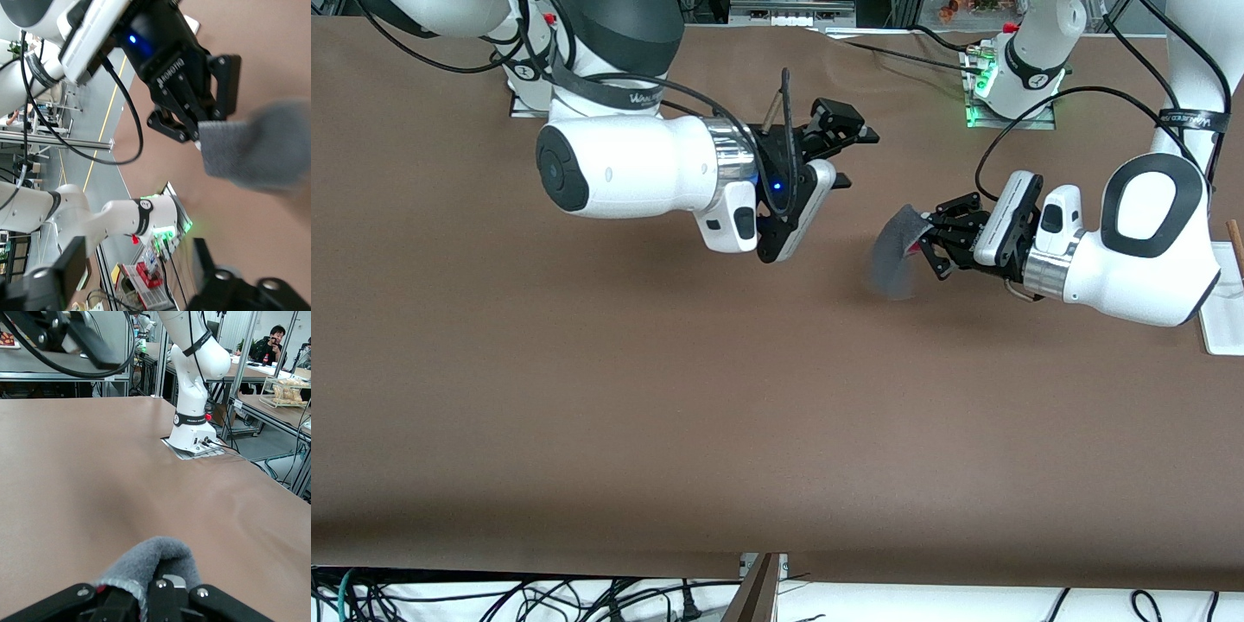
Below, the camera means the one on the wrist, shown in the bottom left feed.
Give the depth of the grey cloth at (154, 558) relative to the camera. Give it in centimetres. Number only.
13.4
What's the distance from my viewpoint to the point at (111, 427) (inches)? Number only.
44.1
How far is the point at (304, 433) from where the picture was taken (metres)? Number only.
1.347
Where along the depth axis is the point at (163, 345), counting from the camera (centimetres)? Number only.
142.9
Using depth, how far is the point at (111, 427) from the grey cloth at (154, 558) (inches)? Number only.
40.5
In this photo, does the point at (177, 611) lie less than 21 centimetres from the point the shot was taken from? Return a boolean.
True
